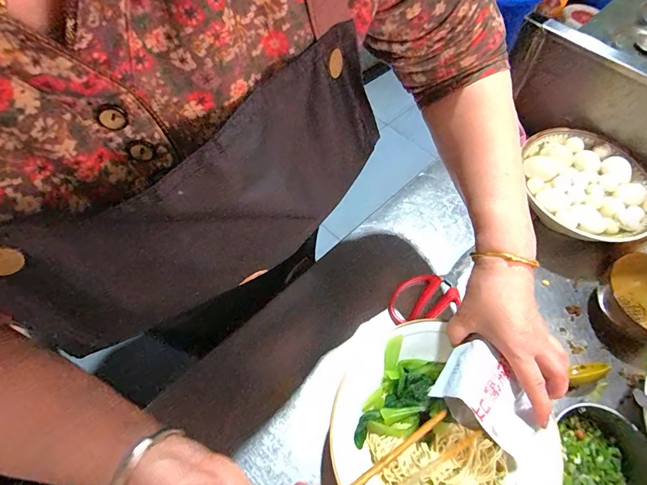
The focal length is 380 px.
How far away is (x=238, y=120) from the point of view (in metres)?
0.199

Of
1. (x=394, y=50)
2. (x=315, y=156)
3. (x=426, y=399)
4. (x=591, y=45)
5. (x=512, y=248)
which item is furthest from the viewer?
(x=591, y=45)

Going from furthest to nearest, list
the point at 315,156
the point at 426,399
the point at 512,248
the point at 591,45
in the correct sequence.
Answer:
the point at 591,45
the point at 426,399
the point at 512,248
the point at 315,156

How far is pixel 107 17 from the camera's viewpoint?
16.3 centimetres

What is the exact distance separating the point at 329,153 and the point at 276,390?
349mm

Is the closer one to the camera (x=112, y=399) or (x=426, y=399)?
(x=112, y=399)

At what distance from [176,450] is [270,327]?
10.26 inches

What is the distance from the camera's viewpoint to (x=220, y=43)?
17.9cm

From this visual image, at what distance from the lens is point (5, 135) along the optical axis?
0.578 ft

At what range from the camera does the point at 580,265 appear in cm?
51.9

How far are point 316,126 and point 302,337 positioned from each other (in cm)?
36.3

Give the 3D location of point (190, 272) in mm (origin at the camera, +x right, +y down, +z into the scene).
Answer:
(-86, 20, 260)

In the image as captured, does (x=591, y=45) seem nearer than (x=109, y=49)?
No

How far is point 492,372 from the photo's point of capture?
1.070 feet

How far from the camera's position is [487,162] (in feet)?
1.034

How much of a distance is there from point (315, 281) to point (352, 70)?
372mm

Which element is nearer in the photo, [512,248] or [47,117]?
[47,117]

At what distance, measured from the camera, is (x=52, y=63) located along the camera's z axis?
0.511 feet

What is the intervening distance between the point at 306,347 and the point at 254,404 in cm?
9.5

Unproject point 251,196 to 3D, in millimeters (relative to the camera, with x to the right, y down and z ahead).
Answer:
(-41, -27, 229)

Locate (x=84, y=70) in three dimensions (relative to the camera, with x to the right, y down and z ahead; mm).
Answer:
(-94, -68, 161)

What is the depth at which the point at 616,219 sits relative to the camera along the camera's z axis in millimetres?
490

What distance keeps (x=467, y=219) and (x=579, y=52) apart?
0.933ft
